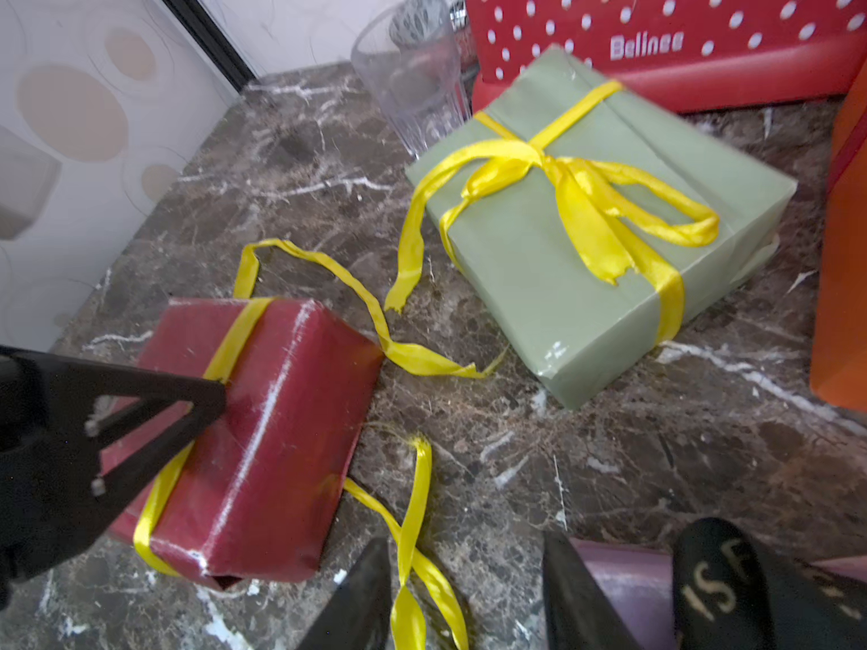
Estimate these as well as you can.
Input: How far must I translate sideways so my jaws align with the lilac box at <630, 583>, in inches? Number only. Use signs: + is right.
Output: 1.8
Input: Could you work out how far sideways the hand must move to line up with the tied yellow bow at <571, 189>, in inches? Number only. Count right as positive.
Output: 2.0
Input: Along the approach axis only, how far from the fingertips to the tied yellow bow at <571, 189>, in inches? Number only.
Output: 5.2
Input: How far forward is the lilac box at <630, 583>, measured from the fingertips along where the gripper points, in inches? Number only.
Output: 0.2
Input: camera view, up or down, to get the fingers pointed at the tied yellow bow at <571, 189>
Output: up
